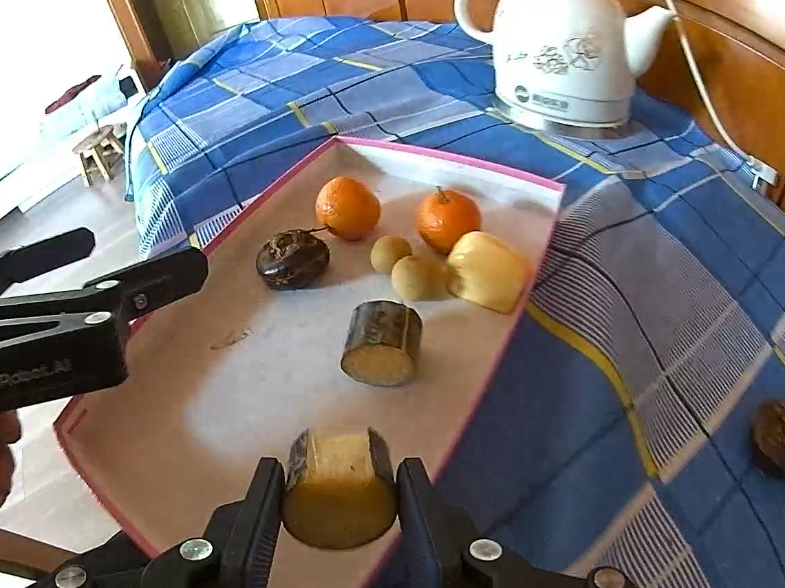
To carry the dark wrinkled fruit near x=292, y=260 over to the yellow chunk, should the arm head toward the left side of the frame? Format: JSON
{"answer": "no"}
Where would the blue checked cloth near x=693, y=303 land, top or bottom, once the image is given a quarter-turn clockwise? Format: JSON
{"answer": "bottom"}
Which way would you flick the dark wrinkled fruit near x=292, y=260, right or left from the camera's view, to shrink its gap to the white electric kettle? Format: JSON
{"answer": "right"}
